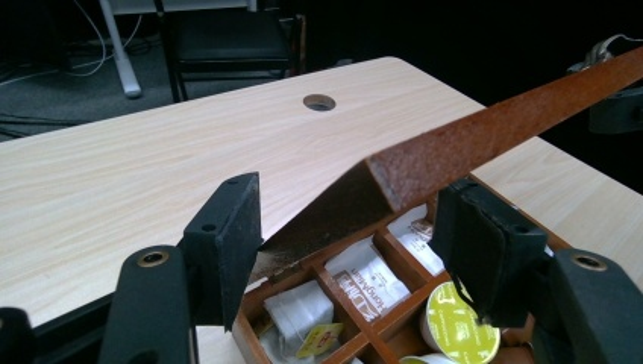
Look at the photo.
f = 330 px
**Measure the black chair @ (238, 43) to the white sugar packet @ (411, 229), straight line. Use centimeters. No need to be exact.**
101

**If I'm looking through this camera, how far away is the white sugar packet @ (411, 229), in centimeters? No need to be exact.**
28

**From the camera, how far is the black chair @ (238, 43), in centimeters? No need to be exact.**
108

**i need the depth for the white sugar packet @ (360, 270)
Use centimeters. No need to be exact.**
25

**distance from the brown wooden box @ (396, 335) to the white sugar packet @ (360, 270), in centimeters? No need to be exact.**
6

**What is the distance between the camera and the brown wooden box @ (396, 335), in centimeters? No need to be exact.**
24

